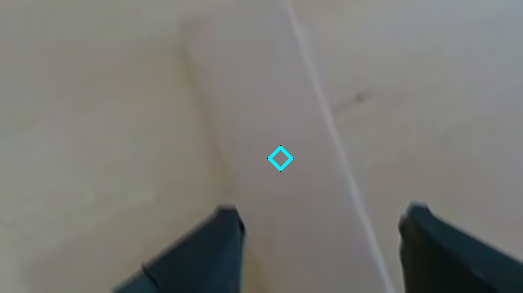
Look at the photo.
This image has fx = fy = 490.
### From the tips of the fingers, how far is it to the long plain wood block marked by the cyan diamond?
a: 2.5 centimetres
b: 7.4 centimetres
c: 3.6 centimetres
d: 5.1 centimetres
c

